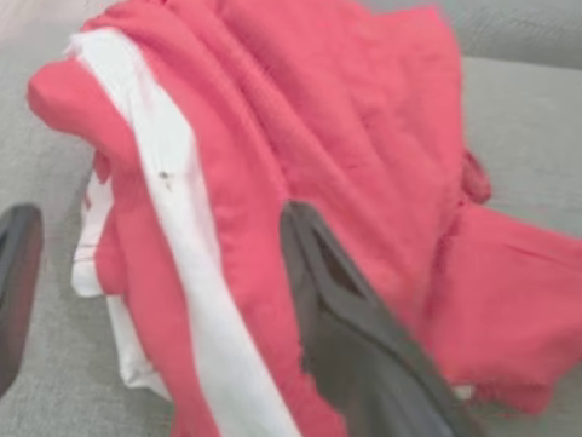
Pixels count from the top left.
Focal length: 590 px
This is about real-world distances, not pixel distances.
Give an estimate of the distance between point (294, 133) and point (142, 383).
About 103 millimetres.
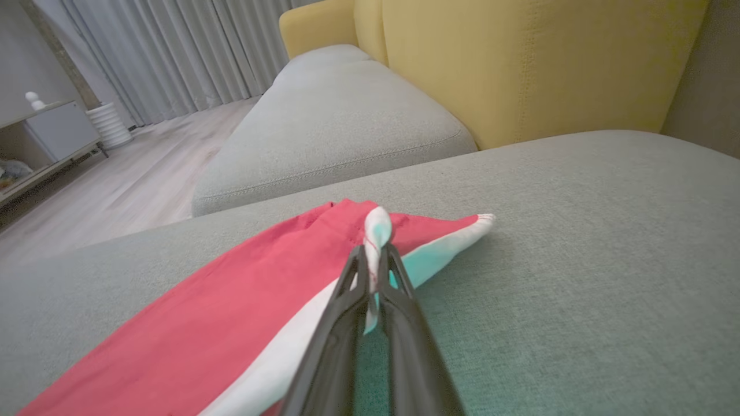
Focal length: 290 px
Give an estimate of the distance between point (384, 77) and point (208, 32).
About 3078 millimetres.
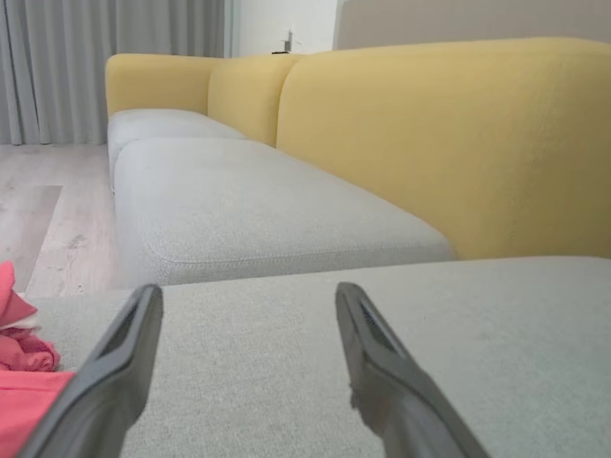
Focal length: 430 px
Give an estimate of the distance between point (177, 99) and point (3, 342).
About 2730 millimetres.
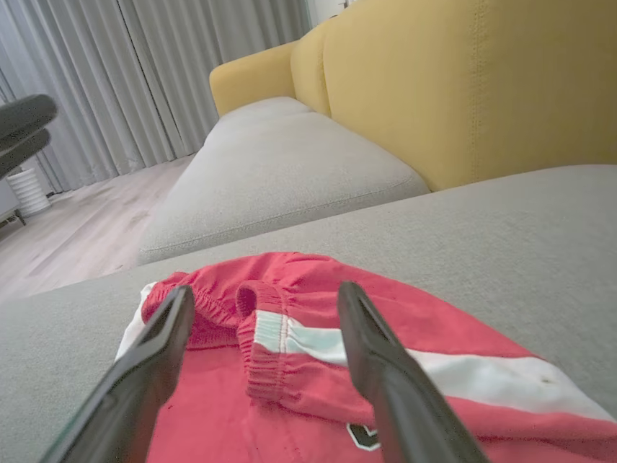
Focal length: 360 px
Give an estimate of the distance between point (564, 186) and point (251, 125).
About 1291 millimetres.
